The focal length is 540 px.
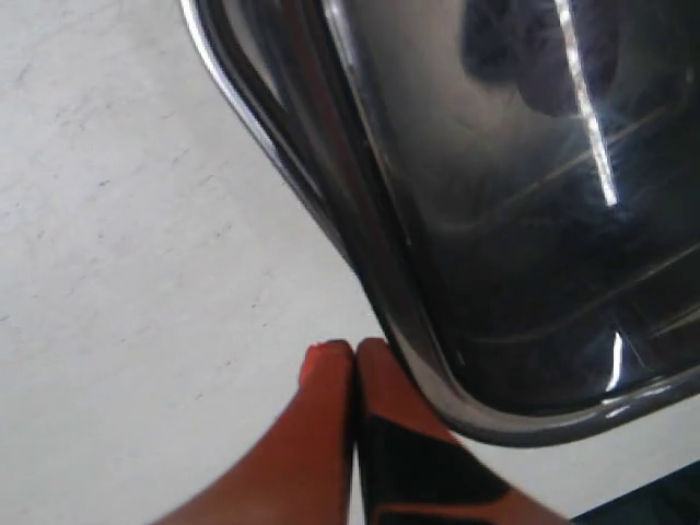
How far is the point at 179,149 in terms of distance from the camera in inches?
6.28

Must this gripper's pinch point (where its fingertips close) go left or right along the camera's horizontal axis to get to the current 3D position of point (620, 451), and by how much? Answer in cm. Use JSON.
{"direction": "right", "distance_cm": 13.2}

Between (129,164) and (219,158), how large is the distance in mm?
26

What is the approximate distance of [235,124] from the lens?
0.521 ft

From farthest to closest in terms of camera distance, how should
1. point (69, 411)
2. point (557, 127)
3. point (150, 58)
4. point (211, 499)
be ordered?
point (69, 411) → point (557, 127) → point (150, 58) → point (211, 499)

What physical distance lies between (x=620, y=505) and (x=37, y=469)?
0.278m

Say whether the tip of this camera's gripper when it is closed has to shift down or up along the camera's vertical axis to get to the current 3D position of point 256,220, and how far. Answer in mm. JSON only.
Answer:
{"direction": "up", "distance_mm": 38}

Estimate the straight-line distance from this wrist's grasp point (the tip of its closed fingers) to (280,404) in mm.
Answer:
101

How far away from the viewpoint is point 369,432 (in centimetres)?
8.0

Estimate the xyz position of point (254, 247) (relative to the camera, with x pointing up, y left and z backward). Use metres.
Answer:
(-0.003, 0.031, -0.178)

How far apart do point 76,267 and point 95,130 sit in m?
0.046

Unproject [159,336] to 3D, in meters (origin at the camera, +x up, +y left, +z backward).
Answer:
(-0.034, 0.066, -0.188)

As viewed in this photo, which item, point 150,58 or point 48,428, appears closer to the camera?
point 150,58

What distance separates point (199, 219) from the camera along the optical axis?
0.559 ft

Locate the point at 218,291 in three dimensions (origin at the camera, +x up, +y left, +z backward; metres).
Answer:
(-0.018, 0.044, -0.184)

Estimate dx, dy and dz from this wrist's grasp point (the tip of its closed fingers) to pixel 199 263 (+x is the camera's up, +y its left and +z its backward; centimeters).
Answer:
(2.4, 5.1, -5.8)

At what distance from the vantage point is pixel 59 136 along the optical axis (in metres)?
0.152

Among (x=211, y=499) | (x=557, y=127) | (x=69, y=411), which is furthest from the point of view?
(x=69, y=411)

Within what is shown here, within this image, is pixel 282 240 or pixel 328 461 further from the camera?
pixel 282 240

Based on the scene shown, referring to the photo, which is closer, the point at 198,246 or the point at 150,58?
the point at 150,58

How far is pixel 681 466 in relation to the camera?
0.927ft

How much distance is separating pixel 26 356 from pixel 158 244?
61 mm

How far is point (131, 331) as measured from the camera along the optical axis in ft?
0.607

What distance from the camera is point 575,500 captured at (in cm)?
27.9

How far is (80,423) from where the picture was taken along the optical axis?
0.653 feet

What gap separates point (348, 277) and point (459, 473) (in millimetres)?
123
